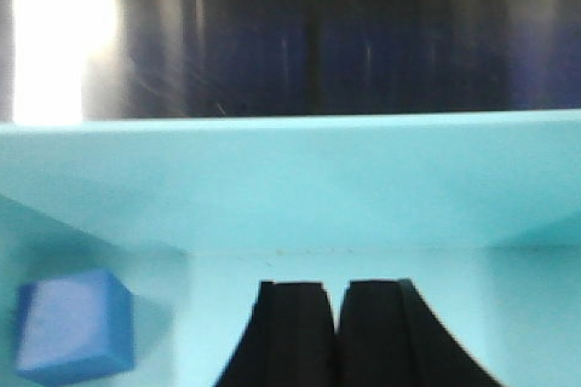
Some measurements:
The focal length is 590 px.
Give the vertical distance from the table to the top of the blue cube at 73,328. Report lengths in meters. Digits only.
0.036
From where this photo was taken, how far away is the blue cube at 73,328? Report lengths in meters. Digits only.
0.233
